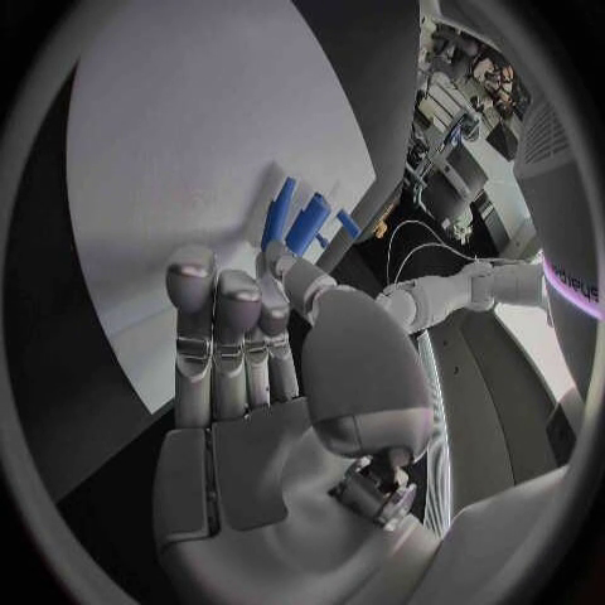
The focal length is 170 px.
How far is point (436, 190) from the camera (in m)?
0.893
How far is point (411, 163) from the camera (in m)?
1.439
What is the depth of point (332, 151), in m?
0.135
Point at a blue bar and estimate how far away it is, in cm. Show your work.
Location: (311, 219)
Opposite edges: (297, 216), (318, 230)
Span in the image = sqrt((318 - 297)^2 + (230 - 216)^2) = 25 px
Real span ≈ 2.2 cm
Distance from the camera = focal length * real span / span in the image = 170 * 2.2 / 25 = 15.0 cm
